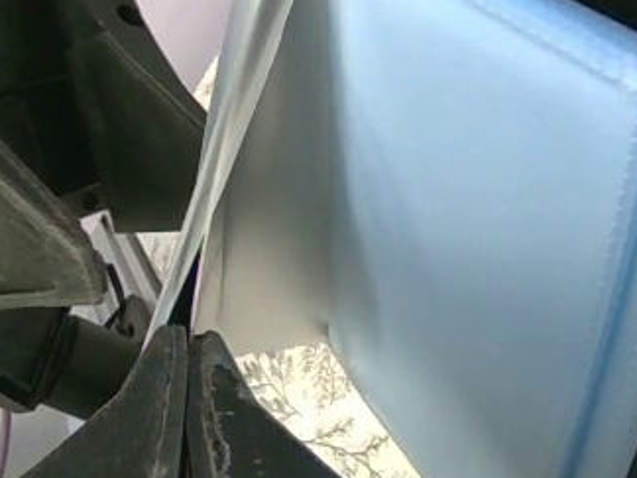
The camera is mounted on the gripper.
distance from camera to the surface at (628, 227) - 4.0 inches.
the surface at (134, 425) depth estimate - 3.7 inches.
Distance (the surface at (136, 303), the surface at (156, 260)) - 1.9 inches.
